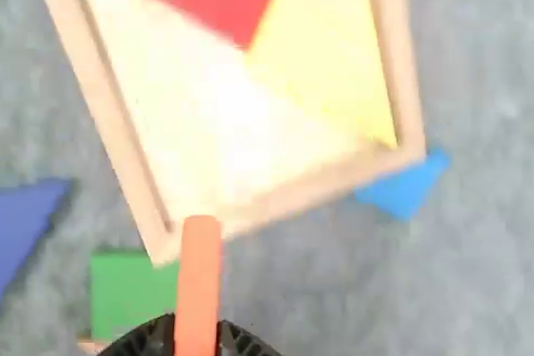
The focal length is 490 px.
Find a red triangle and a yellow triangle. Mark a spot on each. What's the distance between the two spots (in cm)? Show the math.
Red triangle: at (232, 15), depth ~ 17.3 cm
Yellow triangle: at (314, 51), depth ~ 19.0 cm
Offset in the image plane ~ 3.3 cm
Depth offset = 19.0 - 17.3 = 1.7 cm
Distance = sqrt(offset in the image plane**2 + depth offset**2) = sqrt(3.3**2 + 1.7**2) = 3.7 cm
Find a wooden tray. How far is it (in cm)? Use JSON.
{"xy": [169, 185], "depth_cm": 19.5}
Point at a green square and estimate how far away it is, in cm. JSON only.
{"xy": [133, 293], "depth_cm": 20.2}
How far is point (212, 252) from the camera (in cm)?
11.4
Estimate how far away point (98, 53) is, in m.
0.167
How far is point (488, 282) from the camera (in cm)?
25.8
